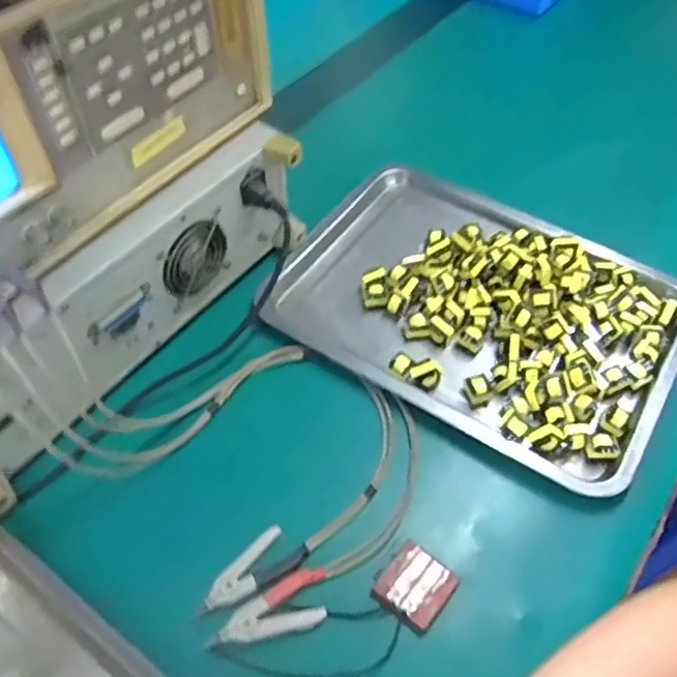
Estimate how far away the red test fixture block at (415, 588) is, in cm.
47.6
